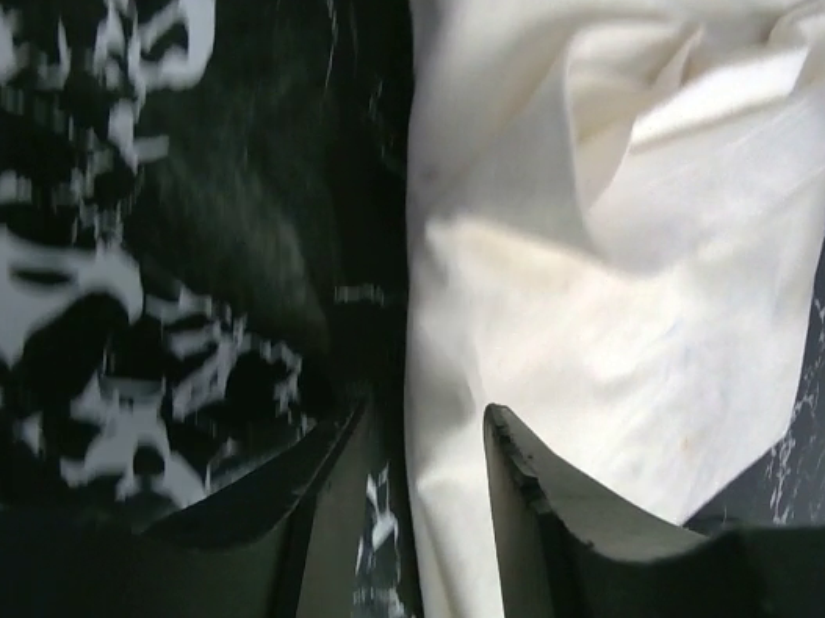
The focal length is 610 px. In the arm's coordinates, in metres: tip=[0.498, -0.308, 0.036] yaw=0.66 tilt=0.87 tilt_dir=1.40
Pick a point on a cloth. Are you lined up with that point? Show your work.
Cloth: pixel (636, 122)
Spot straight below the gripper: (410, 406)
Error right in the image ≈ 0.041 m
Error up in the image ≈ 0.069 m
Image right, in the arm's axes = (cos(yaw), sin(yaw)) = (cos(0.66), sin(0.66)) = (0.790, 0.613)
Image up, in the arm's axes = (-sin(yaw), cos(yaw)) = (-0.613, 0.790)
Move = error right × image right + error up × image up = 0.041 × (0.790, 0.613) + 0.069 × (-0.613, 0.790) = (-0.010, 0.080) m
New position = tip + move = (0.498, -0.308) + (-0.010, 0.080) = (0.488, -0.228) m
Length of the move = √((-0.010)² + 0.080²) = 0.081 m
Lined up (within 0.02 m)? 0.081 ≥ 0.02, so no
